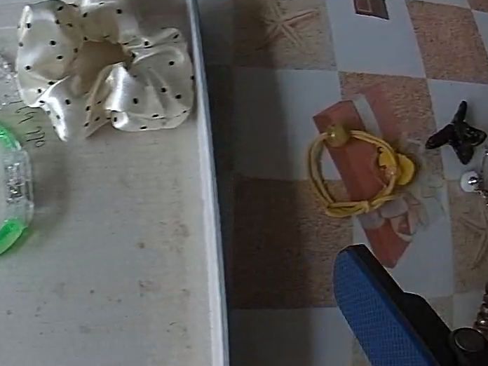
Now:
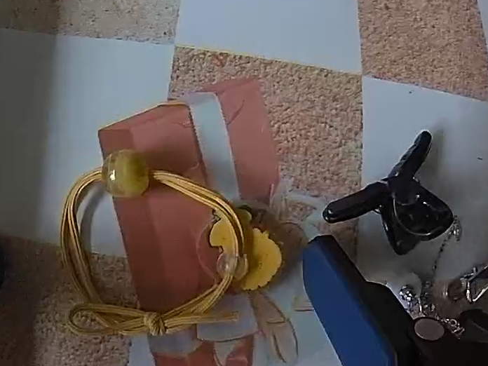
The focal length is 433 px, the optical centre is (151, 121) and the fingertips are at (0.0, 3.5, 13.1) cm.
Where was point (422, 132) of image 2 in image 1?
[462, 102]
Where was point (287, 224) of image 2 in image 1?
[409, 153]
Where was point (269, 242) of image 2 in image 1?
[407, 160]
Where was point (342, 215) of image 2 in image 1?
[433, 146]
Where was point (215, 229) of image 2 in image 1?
[381, 157]
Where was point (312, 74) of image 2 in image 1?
[403, 80]
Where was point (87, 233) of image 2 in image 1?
[320, 169]
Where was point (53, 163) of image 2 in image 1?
[293, 136]
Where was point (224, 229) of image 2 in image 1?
[387, 156]
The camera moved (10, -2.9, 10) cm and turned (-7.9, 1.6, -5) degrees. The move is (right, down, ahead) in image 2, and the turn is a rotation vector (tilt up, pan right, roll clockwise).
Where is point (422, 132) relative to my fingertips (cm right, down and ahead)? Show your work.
In image 1: (462, 102)
Lens distortion: large, but it has little effect on this depth
Corrected for the turn = (462, 102) rotated by (7.9, -1.6, 5) degrees = (450, 69)
Shift in y = 69 - 132 = -63 px
Pixels from centre = 69 - 121 = -52 px
Depth = (focal length · move down - pixels from centre · move ahead) / shift = (433 · (-2.9) - (-52) · 10) / (-63) = (-1255.7 - (-520)) / (-63) = -735.7 / (-63) = 11.7 cm
Right of the camera ≈ 8.5 cm
Down from the camera ≈ 0.4 cm
From the fingertips = (right, down, depth) - fingertips = (8.5, 0.4, 11.7) - (0.0, 3.5, 13.1) = (8.5, -3.1, -1.4) cm
Between the fingers? no
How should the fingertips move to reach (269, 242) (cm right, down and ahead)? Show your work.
In image 1: (407, 160)
Lens distortion: too large to triangulate
Depth ≈ 11.1 cm
Right of the camera ≈ 3.2 cm
Down from the camera ≈ 3.3 cm
From the fingertips = (right, down, depth) - fingertips = (3.2, 3.3, 11.1) - (0.0, 3.5, 13.1) = (3.2, -0.2, -2.0) cm
Between the fingers? maybe
